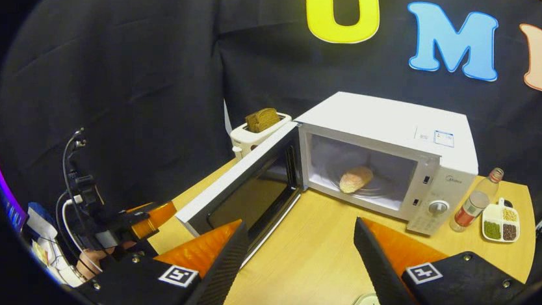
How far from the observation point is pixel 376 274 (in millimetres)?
85

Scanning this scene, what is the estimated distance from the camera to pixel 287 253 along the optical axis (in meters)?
0.41

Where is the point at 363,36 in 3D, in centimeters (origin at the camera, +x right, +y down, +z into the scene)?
(31.5, -46.4, 57.3)

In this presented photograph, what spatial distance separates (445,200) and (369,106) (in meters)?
0.33

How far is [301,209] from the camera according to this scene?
20.63 inches

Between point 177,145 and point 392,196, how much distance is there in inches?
40.21

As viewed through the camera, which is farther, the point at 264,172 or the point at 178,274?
the point at 264,172

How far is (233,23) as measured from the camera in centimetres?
79.1

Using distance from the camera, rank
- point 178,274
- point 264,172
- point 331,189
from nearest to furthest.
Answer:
point 178,274
point 264,172
point 331,189

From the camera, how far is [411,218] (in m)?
0.37

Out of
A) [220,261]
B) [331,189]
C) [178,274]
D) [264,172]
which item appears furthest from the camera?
[331,189]

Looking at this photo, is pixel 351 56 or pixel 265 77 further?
pixel 265 77

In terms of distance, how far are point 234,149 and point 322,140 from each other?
0.901 ft

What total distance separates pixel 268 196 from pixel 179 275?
1.236ft

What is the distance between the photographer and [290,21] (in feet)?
2.23

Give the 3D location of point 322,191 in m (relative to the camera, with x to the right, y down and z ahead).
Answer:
(0.137, 0.123, 0.547)

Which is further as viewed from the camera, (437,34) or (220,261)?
(437,34)

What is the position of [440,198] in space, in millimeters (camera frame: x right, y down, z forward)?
(309, 107, 284)

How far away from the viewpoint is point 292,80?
831 millimetres

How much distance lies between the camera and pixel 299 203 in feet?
1.78

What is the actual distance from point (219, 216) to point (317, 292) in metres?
0.26

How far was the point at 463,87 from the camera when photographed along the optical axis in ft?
1.43

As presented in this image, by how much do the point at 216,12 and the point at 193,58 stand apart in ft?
0.93
